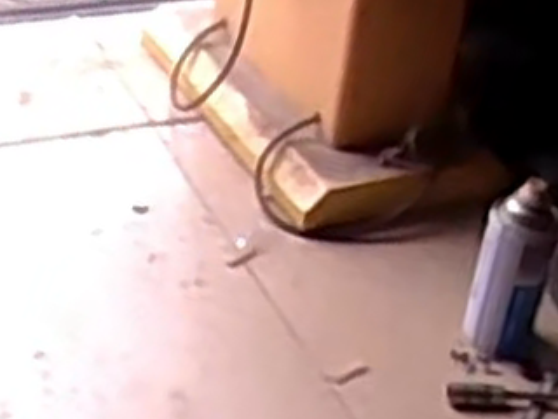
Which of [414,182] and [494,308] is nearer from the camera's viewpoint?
[494,308]

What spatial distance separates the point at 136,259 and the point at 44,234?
0.10 metres

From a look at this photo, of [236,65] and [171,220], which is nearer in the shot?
[171,220]

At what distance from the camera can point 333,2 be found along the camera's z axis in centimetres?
158.6

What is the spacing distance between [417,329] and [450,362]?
5.7cm

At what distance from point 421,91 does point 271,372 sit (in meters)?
0.56

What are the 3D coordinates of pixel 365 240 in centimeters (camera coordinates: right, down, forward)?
(9.0, 3.1, 135.2)

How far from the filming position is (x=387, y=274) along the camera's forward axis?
52.52 inches

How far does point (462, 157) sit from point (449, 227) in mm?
101

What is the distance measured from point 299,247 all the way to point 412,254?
11.9 centimetres

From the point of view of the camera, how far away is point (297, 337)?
1232 mm

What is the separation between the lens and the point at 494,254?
1.20 metres

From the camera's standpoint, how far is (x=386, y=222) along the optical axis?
1364 mm

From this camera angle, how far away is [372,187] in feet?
4.49

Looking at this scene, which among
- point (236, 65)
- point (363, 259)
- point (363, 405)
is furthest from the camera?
point (236, 65)

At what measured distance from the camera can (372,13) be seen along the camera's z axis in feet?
4.75

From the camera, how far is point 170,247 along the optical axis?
1.31m

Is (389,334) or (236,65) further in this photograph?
(236,65)

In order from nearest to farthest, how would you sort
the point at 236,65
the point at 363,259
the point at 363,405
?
the point at 363,405 → the point at 363,259 → the point at 236,65

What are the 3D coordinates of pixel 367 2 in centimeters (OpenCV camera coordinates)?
(9.8, -22.9, 141.6)

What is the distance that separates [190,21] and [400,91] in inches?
11.02

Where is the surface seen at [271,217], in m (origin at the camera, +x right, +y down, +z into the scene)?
(-0.008, 0.008, 1.374)

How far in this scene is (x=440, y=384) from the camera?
1.19 meters
